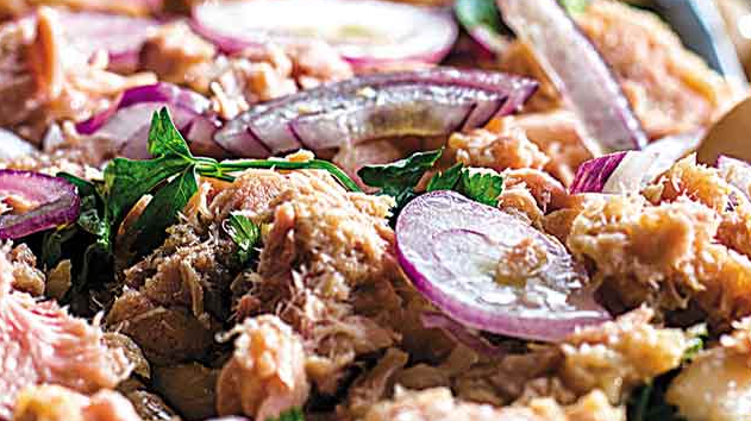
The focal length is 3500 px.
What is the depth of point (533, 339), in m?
0.454
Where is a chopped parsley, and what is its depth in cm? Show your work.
Pixel: (152, 193)
Edge pixels: (42, 250), (324, 158)
Apparent size = √((324 − 42)² + (250 − 158)²) = 297 px
Physical size ≈ 4.1 cm
Distance from the camera = focal length × physical size ÷ apparent size = 3500 × 4.1 ÷ 297 = 48.3 cm
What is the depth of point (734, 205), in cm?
48.1
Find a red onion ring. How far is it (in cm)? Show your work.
Pixel: (484, 272)
Edge pixels: (396, 220), (606, 320)
Apparent size = √((606 − 396)² + (320 − 220)²) = 233 px
Physical size ≈ 3.1 cm
Distance from the camera = focal length × physical size ÷ apparent size = 3500 × 3.1 ÷ 233 = 46.6 cm
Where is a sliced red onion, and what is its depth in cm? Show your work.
Pixel: (375, 111)
Edge pixels: (219, 134), (532, 85)
Apparent size = √((532 − 219)² + (134 − 85)²) = 317 px
Physical size ≈ 4.7 cm
Distance from the camera = focal length × physical size ÷ apparent size = 3500 × 4.7 ÷ 317 = 51.9 cm
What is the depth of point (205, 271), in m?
0.473
